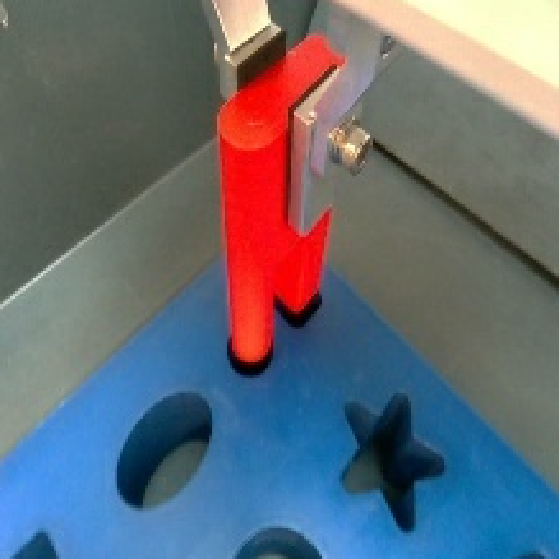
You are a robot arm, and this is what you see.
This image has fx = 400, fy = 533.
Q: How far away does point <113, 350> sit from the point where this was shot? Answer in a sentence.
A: The scene depth at point <113, 350> is 24.4cm.
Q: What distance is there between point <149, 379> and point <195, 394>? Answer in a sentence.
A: Point <149, 379> and point <195, 394> are 2.2cm apart.
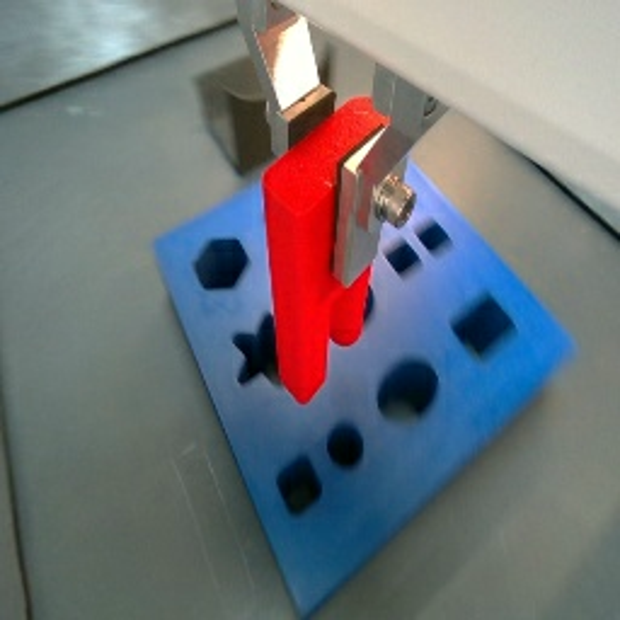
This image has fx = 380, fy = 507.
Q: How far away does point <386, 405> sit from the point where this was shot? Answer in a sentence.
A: The scene depth at point <386, 405> is 28.5cm.
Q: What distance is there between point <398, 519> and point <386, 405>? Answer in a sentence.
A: Point <398, 519> and point <386, 405> are 8.1cm apart.
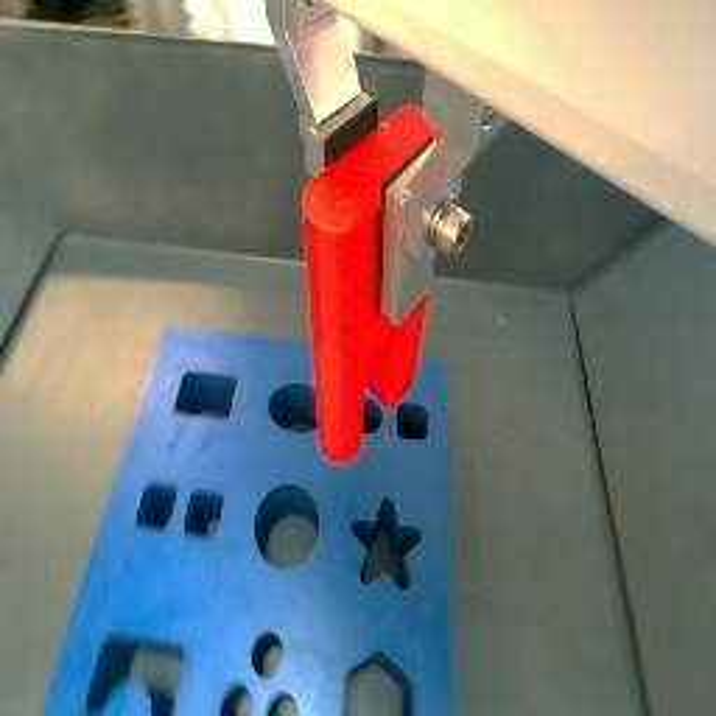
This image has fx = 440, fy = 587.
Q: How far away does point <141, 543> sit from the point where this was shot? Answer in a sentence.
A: The scene depth at point <141, 543> is 27.8cm.
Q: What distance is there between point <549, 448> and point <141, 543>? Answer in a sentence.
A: Point <549, 448> and point <141, 543> are 31.8cm apart.
